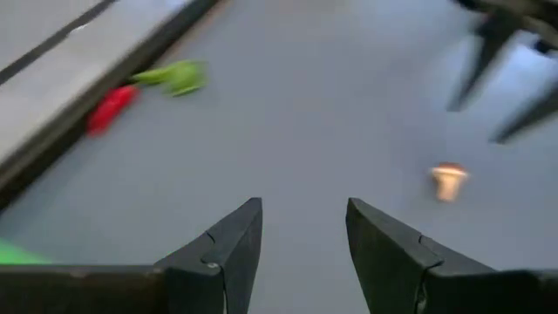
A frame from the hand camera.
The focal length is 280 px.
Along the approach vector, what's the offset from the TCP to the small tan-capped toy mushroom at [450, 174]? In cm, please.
14.1 cm in the pointing direction.
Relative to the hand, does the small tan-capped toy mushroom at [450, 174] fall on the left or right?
Hmm, right.
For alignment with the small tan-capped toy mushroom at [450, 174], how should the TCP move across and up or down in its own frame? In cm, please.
Shift 14.4 cm right and 4.6 cm down.
